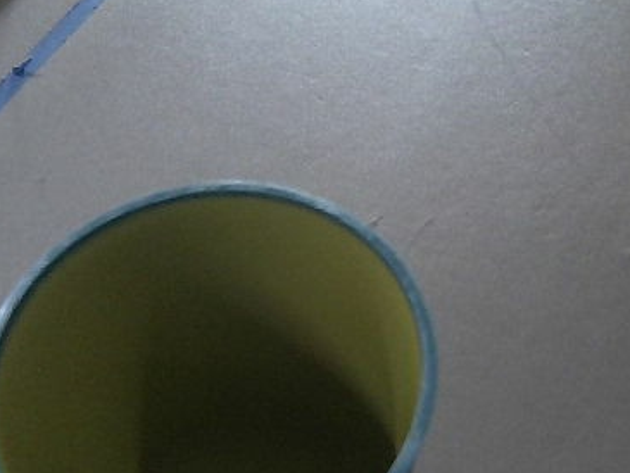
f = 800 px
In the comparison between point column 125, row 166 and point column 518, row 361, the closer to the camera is point column 518, row 361.
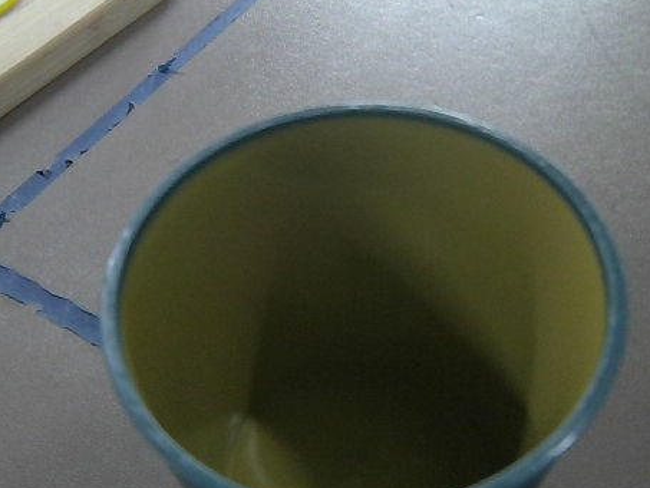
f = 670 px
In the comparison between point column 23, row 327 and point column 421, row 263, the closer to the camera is point column 421, row 263.
